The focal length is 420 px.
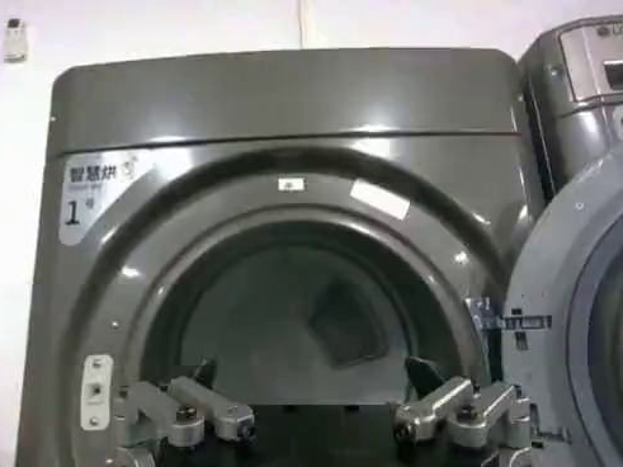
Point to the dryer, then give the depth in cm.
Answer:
(288, 103), 23.2 cm

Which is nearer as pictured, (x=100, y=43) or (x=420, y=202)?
(x=420, y=202)

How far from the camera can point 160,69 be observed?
23.6 centimetres

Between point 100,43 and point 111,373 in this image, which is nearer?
point 111,373

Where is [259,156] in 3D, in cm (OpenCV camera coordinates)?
(-2.8, -4.1, 22.3)

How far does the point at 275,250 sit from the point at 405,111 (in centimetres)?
10.4

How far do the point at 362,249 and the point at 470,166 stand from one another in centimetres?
7.1

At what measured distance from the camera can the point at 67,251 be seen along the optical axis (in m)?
0.204

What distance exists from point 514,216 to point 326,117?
110 mm

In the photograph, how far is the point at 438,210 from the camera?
0.222 meters

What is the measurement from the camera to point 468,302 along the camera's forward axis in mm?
206

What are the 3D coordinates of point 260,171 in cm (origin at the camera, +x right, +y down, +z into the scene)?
(-2.8, -3.4, 22.8)

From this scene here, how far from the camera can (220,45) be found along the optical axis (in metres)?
0.339

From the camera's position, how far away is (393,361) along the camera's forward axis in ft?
0.732

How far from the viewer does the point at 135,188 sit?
0.698 ft

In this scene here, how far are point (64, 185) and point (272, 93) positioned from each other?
123mm

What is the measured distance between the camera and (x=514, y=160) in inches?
8.95
